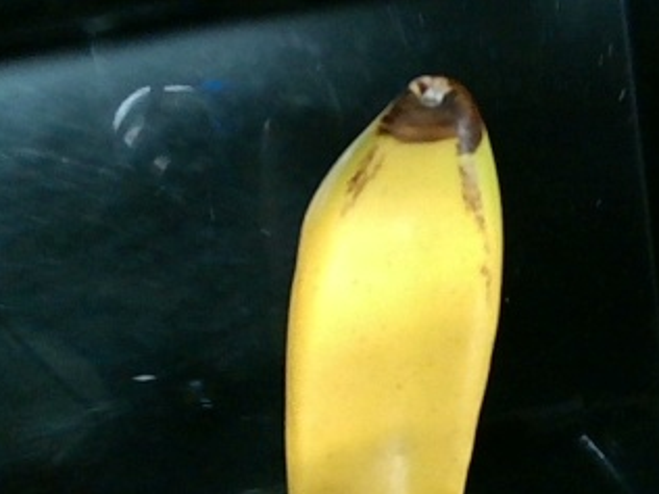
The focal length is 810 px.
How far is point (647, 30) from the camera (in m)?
0.23
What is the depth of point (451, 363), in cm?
14.1
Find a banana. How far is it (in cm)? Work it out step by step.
Pixel: (395, 284)
Edge pixels: (286, 390), (478, 413)
Span in pixels = √((478 - 286)² + (413 - 390)²) = 193 px
Physical span ≈ 3.5 cm
Distance from the camera = focal length × physical span / span in pixels = 810 × 3.5 / 193 = 14.7 cm
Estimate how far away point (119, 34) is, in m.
0.21
